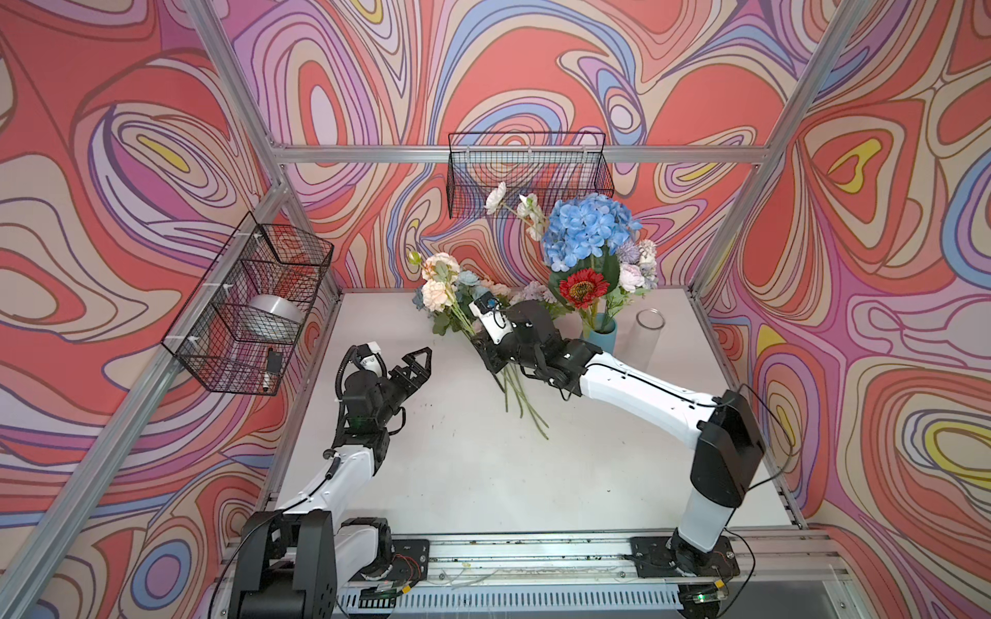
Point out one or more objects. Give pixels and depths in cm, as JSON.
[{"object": "red gerbera flower stem", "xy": [584, 289], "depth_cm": 76.6}, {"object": "white poppy flower stem", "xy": [527, 210], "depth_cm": 80.6}, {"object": "bright blue hydrangea stem", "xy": [582, 225], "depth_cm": 67.3}]
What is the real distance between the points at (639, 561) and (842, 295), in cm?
65.7
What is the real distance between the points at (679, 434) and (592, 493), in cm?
40.8
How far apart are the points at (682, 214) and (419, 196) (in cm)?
74.5
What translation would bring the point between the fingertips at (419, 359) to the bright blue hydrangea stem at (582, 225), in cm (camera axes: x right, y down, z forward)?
33.0, -25.4, -18.4
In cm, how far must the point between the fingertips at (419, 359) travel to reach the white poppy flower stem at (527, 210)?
40.5
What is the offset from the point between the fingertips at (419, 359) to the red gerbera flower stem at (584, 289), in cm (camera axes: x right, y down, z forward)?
35.3, -14.9, -9.1
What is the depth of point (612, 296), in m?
0.812
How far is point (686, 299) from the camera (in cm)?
123.3
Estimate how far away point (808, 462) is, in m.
0.832
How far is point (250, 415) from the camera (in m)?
0.852
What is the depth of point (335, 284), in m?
1.234
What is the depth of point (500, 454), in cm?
89.1
